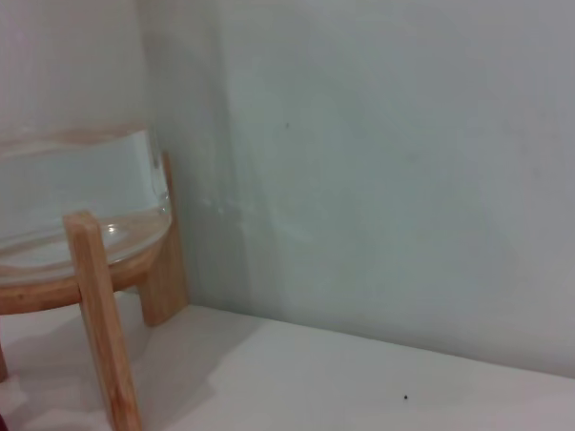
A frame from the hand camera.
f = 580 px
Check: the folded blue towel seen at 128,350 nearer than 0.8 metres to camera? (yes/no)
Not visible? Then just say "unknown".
unknown

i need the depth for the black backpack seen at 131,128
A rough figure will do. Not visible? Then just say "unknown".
unknown

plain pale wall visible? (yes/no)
yes

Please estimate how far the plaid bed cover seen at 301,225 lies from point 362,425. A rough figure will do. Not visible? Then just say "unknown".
unknown

